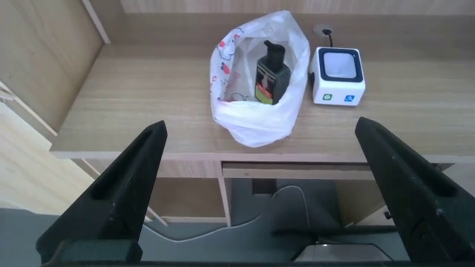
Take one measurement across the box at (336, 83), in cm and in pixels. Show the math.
Real size ≈ 12.3 cm
Opposite edges: (336, 104), (338, 48)
Size in pixels = √((338 − 336)² + (104 − 48)²) = 56 px
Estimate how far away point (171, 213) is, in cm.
100.2
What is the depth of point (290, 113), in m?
0.439
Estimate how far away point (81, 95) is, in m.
0.546
